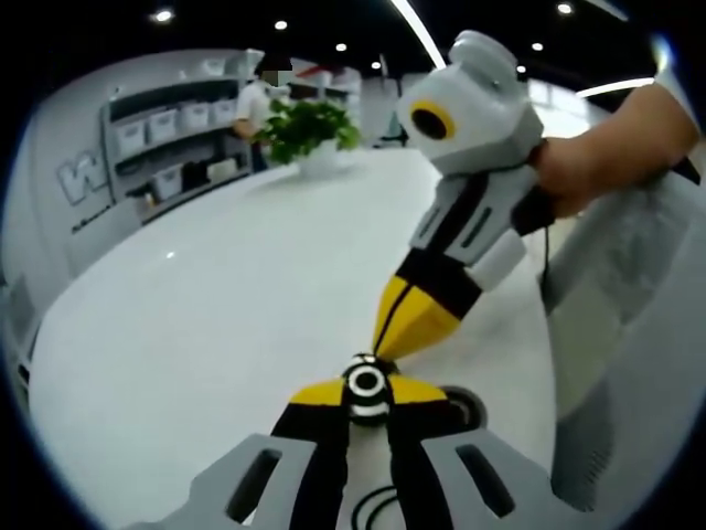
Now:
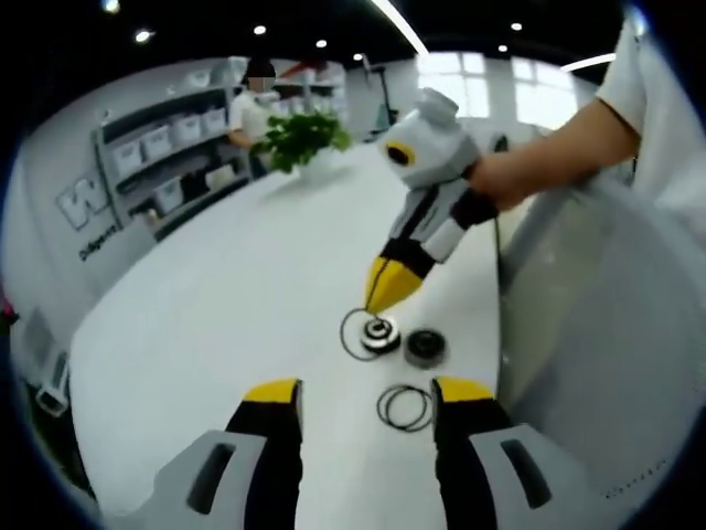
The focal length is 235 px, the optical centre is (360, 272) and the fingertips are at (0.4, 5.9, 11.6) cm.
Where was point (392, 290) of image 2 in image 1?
[414, 332]
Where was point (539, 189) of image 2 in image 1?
[610, 188]
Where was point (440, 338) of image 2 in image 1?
[476, 403]
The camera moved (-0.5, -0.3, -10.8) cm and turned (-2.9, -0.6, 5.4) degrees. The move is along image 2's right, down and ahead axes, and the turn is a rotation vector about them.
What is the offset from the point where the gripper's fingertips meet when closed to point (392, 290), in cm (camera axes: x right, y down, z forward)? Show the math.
Match in image 1: (414, 332)
Lens distortion: small
With the camera's turn undone = (414, 332) rotated by (2.9, 0.6, -5.4) degrees = (421, 314)
Parallax in x = 421 - 392 = 29 px
Pixels from centre = 421 - 360 = 61 px
Depth = (focal length * move right - pixels from centre * move ahead) / parallax = (235 * (-0.5) - 61 * (-10.8)) / 29 = (-117.5 - (-658.8)) / 29 = 541.3 / 29 = 18.7 cm
Right of the camera = (x - centre x) * depth / focal length = (392 - 360) * 18.7 / 235 = 2.5 cm
Down from the camera = (y - centre y) * depth / focal length = (290 - 272) * 18.7 / 235 = 1.4 cm
From the fingertips = (right, down, depth) - fingertips = (2.5, 1.4, 18.7) - (0.4, 5.9, 11.6) = (2.1, -4.5, 7.1) cm
Between the fingers? no
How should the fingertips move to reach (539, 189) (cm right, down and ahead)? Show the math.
Match in image 1: (610, 188)
Lens distortion: too large to triangulate
Estimated depth ≈ 17.6 cm
Right of the camera ≈ 18.3 cm
Down from the camera ≈ -8.4 cm
From the fingertips = (right, down, depth) - fingertips = (18.3, -8.4, 17.6) - (0.4, 5.9, 11.6) = (17.9, -14.3, 6.0) cm
Between the fingers? no
